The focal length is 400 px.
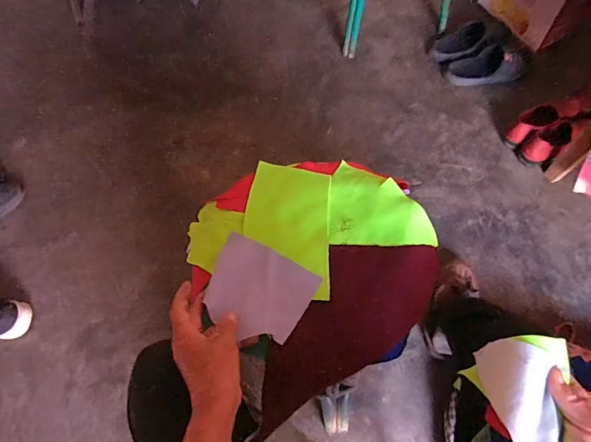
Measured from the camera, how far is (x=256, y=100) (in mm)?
1200

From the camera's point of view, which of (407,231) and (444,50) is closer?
(407,231)

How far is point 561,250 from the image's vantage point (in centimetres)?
91.5

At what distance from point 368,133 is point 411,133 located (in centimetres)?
12.0

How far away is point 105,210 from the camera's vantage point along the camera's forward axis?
1.06 meters

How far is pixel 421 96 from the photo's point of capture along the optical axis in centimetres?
116.2

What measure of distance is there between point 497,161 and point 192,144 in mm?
828

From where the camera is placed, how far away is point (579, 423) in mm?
355

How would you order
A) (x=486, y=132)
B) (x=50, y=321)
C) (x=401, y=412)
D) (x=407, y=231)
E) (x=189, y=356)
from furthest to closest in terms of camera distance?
(x=486, y=132)
(x=50, y=321)
(x=401, y=412)
(x=407, y=231)
(x=189, y=356)

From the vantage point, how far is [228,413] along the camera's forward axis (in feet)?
1.24

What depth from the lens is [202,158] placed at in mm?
1106

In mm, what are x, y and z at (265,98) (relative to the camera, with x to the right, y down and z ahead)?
(-90, -370, 1197)

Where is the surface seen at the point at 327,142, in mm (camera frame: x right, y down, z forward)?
(87, -216, 1088)

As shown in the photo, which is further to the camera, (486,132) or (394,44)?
(394,44)

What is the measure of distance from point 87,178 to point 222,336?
0.87 metres

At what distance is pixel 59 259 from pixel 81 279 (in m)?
0.09

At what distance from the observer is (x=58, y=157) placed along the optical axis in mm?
1101

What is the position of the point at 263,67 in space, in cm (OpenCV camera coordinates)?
(-10.4, -49.7, 128.1)

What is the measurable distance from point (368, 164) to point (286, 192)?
22.44 inches

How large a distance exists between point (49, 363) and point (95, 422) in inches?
6.73

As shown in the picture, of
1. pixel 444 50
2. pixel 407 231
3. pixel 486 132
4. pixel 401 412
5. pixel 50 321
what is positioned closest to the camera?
pixel 407 231

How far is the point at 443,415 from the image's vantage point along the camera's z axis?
0.79 m

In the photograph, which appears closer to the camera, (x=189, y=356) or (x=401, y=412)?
(x=189, y=356)
